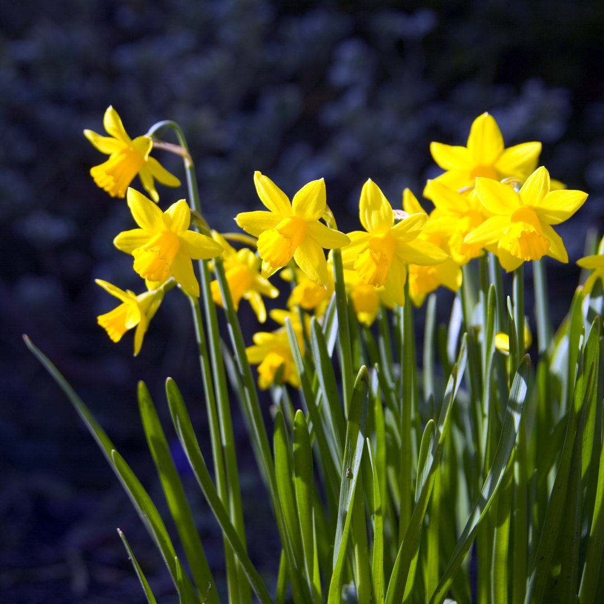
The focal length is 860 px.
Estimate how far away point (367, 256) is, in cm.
38.6
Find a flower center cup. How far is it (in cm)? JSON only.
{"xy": [376, 259], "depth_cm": 38.1}
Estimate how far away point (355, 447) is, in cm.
38.7
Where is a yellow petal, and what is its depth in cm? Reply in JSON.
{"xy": [559, 205], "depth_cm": 38.4}
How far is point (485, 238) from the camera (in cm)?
38.5
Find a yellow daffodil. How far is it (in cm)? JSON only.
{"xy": [387, 244], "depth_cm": 38.5}
